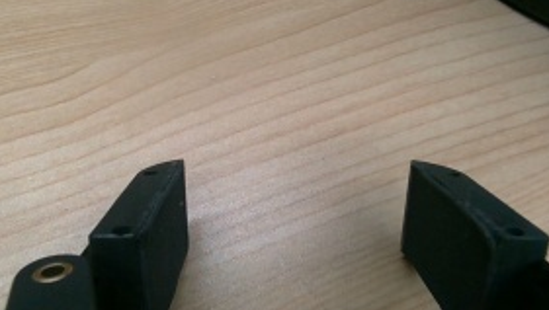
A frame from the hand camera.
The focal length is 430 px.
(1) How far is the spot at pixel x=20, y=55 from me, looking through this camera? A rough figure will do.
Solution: From the viewpoint of this photo, the spot at pixel x=20, y=55 is 16 centimeters away.
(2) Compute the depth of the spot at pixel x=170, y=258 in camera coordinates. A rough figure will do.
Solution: Seen from the camera, the spot at pixel x=170, y=258 lies at a depth of 9 centimeters.
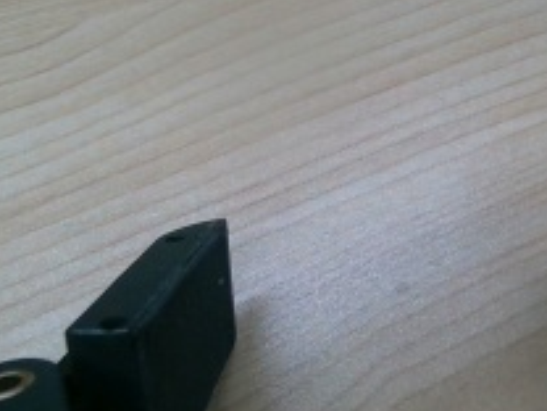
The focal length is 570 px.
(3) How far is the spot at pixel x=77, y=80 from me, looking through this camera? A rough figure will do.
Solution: From the viewpoint of this photo, the spot at pixel x=77, y=80 is 18 centimeters away.
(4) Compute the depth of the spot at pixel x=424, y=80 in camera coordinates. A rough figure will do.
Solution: Seen from the camera, the spot at pixel x=424, y=80 lies at a depth of 17 centimeters.
